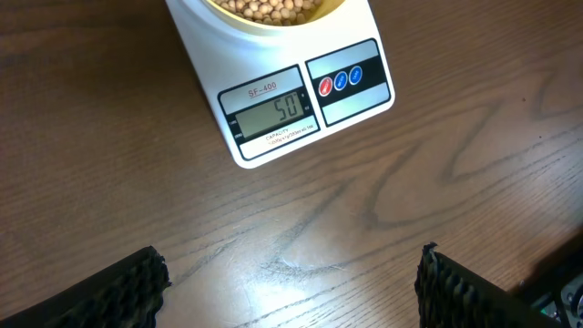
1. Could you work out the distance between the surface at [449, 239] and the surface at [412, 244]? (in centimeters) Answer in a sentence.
It's about 4.5 centimetres.
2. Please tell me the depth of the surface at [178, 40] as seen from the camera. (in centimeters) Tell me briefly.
About 22.5 centimetres from the camera.
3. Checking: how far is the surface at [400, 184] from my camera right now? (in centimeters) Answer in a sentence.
The camera is 28.2 centimetres from the surface at [400, 184].
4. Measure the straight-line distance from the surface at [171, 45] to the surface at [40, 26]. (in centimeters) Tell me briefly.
Approximately 8.4 centimetres.
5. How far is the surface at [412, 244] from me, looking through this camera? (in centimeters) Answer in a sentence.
Its depth is about 28.7 centimetres.
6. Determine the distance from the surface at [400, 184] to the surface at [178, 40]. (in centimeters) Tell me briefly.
Around 22.9 centimetres.
